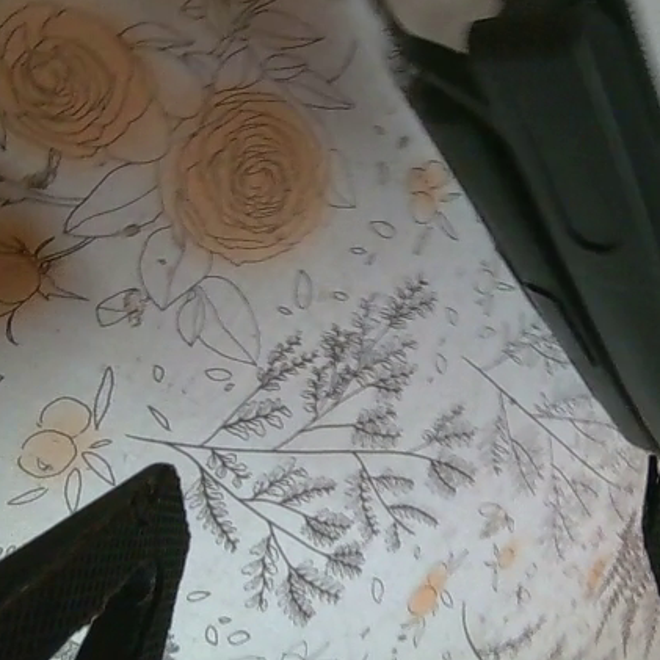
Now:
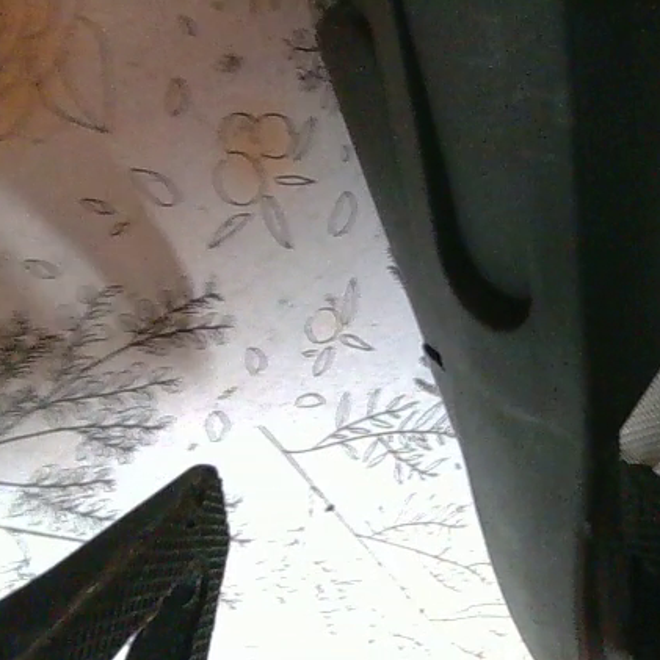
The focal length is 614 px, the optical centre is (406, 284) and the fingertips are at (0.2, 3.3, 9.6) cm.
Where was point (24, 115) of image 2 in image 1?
[318, 213]
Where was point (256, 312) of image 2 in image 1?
[446, 286]
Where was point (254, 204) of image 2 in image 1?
[432, 220]
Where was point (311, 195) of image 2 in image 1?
[460, 203]
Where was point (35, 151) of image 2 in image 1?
[326, 231]
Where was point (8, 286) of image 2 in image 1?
[327, 310]
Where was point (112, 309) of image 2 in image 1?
[376, 308]
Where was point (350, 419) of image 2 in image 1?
[512, 338]
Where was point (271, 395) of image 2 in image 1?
[466, 335]
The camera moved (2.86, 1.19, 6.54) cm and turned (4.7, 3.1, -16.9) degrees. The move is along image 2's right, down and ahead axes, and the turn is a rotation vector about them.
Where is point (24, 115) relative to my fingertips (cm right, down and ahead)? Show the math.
In image 1: (318, 213)
Lens distortion: small
Corrected for the turn = (318, 213) rotated by (-4.7, -3.1, 16.9) degrees = (302, 235)
Disparity in x = 302 − 24 = 278 px
Pixels from centre = 302 − 406 = -104 px
Depth = (focal length × move right − pixels from centre × move ahead) / disparity = (614 × 2.86 − (-104) × 6.54) / 278 = (1756.04 − (-680.16)) / 278 = 2436.2 / 278 = 8.8 cm
Right of the camera = (x − centre x) × depth / focal length = (24 − 406) × 8.8 / 614 = -5.5 cm
Down from the camera = (y − centre y) × depth / focal length = (115 − 284) × 8.8 / 614 = -2.4 cm
Offset = (right, down, depth) − fingertips = (-5.5, -2.4, 8.8) − (0.2, 3.3, 9.6) = (-5.7, -5.7, -0.8) cm
Between the fingers? no
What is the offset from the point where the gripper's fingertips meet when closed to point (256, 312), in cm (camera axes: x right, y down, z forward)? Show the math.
In image 1: (446, 286)
Lens distortion: small
Corrected for the turn = (446, 286) rotated by (-4.7, -3.1, 16.9) degrees = (404, 342)
Disparity in x = 404 − 256 = 148 px
Pixels from centre = 404 − 406 = -2 px
Depth = (focal length × move right − pixels from centre × move ahead) / disparity = (614 × 2.86 − (-2) × 6.54) / 148 = (1756.04 − (-13.08)) / 148 = 1769.12 / 148 = 12.0 cm
Right of the camera = (x − centre x) × depth / focal length = (256 − 406) × 12.0 / 614 = -2.9 cm
Down from the camera = (y − centre y) × depth / focal length = (312 − 284) × 12.0 / 614 = 0.5 cm
Offset = (right, down, depth) − fingertips = (-2.9, 0.5, 12.0) − (0.2, 3.3, 9.6) = (-3.1, -2.8, 2.4) cm
Between the fingers? no
